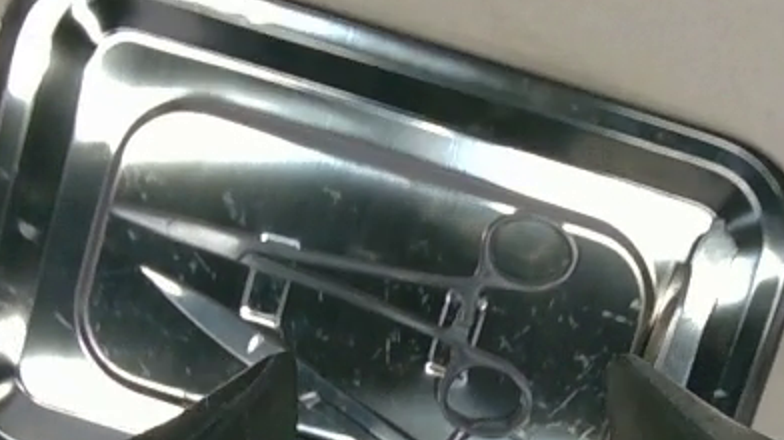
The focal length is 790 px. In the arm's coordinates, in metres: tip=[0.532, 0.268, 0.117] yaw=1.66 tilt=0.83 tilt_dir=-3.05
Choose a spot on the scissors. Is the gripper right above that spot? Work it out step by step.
Scissors: pixel (515, 235)
Spot straight below the gripper: (453, 321)
Error right in the image ≈ 0.019 m
Error up in the image ≈ 0.026 m
Image right, in the arm's axes = (cos(yaw), sin(yaw)) = (cos(1.66), sin(1.66)) = (-0.089, 0.996)
Image up, in the arm's axes = (-sin(yaw), cos(yaw)) = (-0.996, -0.089)
Move = error right × image right + error up × image up = 0.019 × (-0.089, 0.996) + 0.026 × (-0.996, -0.089) = (-0.028, 0.017) m
Target = tip + move = (0.532, 0.268) + (-0.028, 0.017) = (0.504, 0.285) m
Distance to move = √((-0.028)² + 0.017²) = 0.033 m
Lined up (within 0.02 m)? 0.033 ≥ 0.02, so no
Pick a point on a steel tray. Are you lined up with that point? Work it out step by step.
Steel tray: pixel (155, 87)
Spot straight below the gripper: (453, 321)
Error right in the image ≈ -0.089 m
Error up in the image ≈ 0.071 m
Image right, in the arm's axes = (cos(yaw), sin(yaw)) = (cos(1.66), sin(1.66)) = (-0.089, 0.996)
Image up, in the arm's axes = (-sin(yaw), cos(yaw)) = (-0.996, -0.089)
Move = error right × image right + error up × image up = -0.089 × (-0.089, 0.996) + 0.071 × (-0.996, -0.089) = (-0.063, -0.095) m
Target = tip + move = (0.532, 0.268) + (-0.063, -0.095) = (0.469, 0.173) m
Distance to move = √((-0.063)² + (-0.095)²) = 0.114 m
Lined up (within 0.02 m)? 0.114 ≥ 0.02, so no
